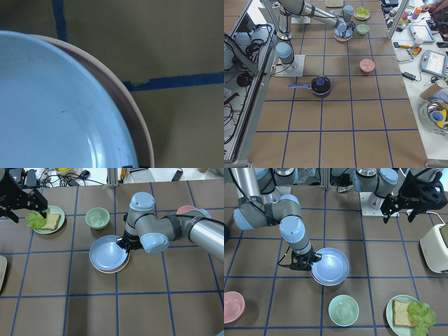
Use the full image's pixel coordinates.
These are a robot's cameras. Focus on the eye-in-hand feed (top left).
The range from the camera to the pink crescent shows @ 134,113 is nineteen centimetres.
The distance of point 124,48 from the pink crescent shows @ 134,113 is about six centimetres.
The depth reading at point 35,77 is eighteen centimetres.
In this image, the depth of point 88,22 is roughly twenty centimetres.
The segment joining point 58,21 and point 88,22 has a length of three centimetres.
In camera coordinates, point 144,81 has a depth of twenty centimetres.
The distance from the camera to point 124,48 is twenty centimetres.
